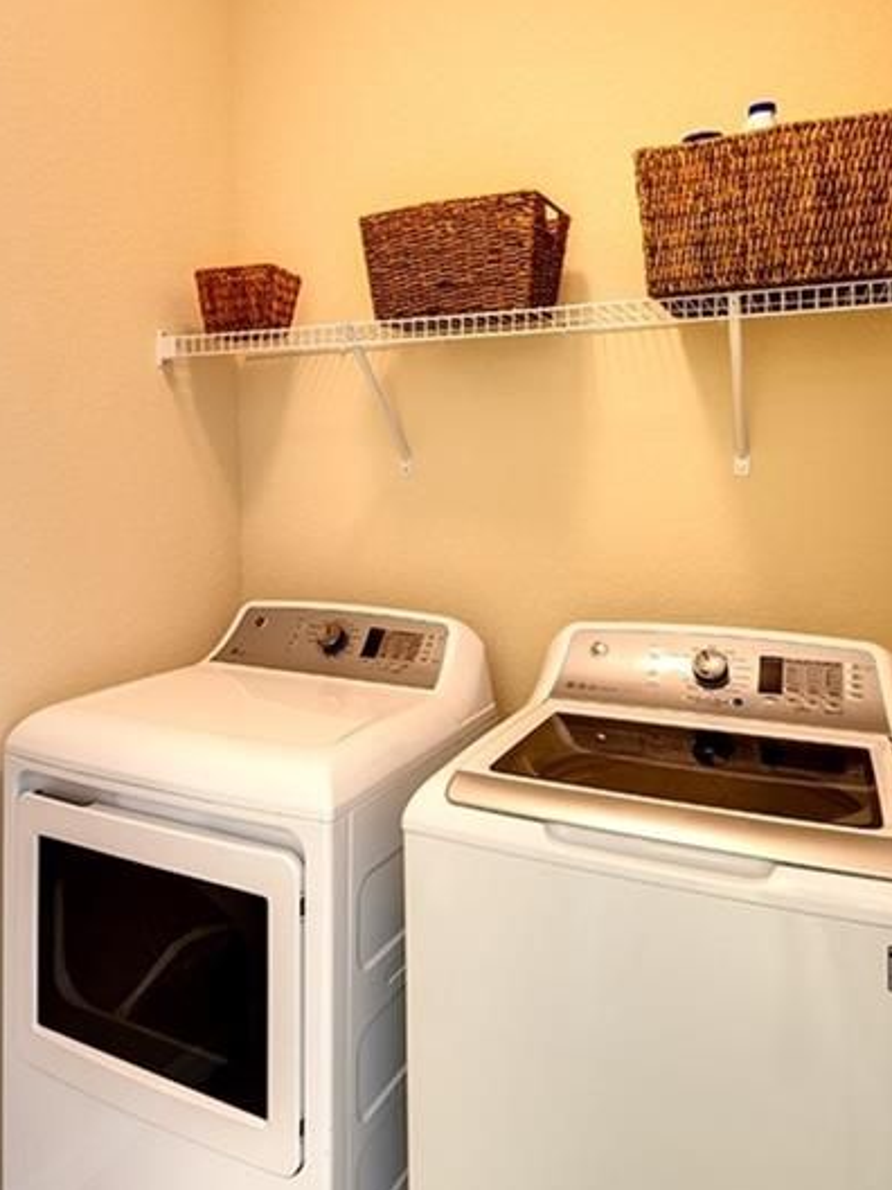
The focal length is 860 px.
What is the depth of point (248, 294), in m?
1.967
